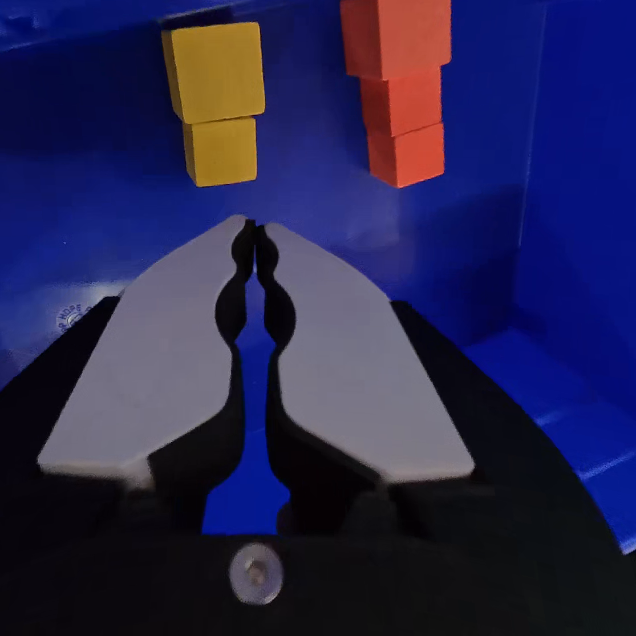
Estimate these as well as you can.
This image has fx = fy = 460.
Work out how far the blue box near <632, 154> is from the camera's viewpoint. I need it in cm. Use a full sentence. In this image, the depth of the blue box near <632, 154> is roughly 17.9 cm.
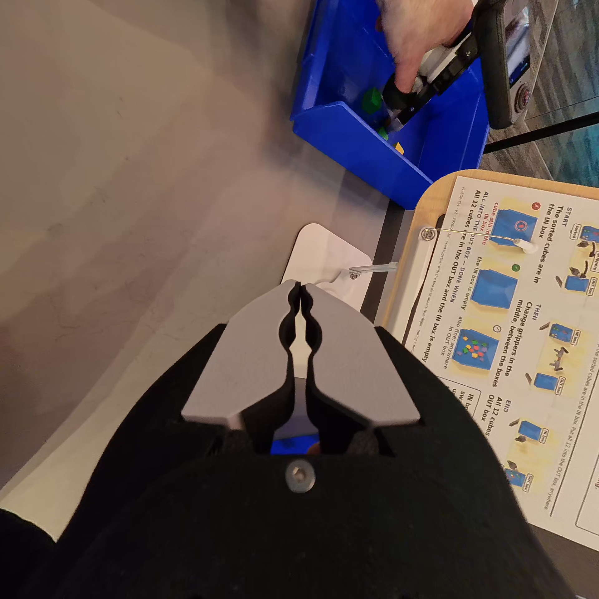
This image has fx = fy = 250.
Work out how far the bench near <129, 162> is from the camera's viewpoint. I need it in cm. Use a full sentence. In this image, the depth of the bench near <129, 162> is roughly 24.0 cm.
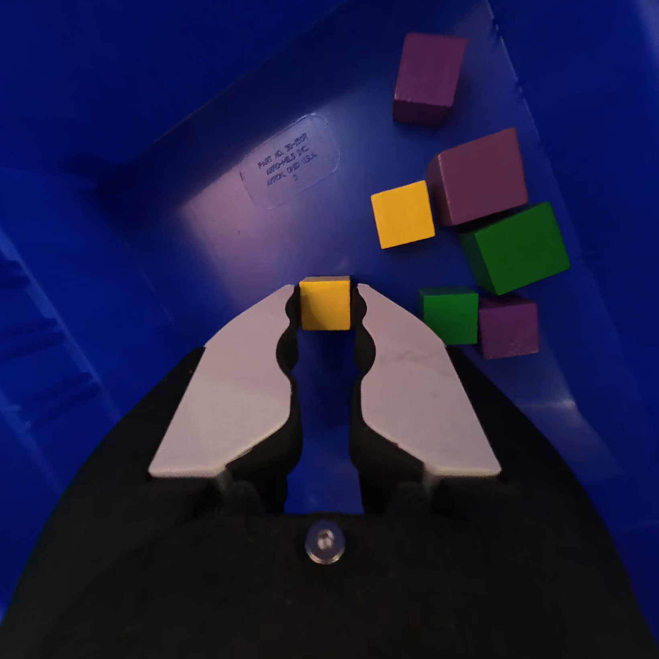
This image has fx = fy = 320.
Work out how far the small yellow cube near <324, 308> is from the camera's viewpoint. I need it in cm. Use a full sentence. In this image, the depth of the small yellow cube near <324, 308> is roughly 13.0 cm.
